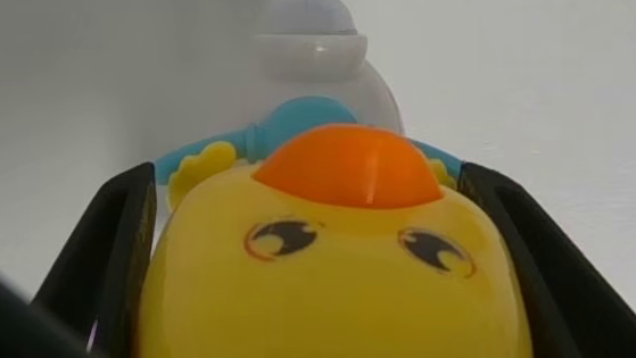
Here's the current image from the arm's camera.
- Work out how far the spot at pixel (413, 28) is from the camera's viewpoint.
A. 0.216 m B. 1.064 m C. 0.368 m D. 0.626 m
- A.
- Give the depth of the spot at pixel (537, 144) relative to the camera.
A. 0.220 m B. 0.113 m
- A.
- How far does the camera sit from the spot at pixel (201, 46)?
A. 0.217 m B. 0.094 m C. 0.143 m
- A.
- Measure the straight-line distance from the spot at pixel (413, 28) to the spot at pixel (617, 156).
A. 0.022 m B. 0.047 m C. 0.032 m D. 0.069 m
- D.
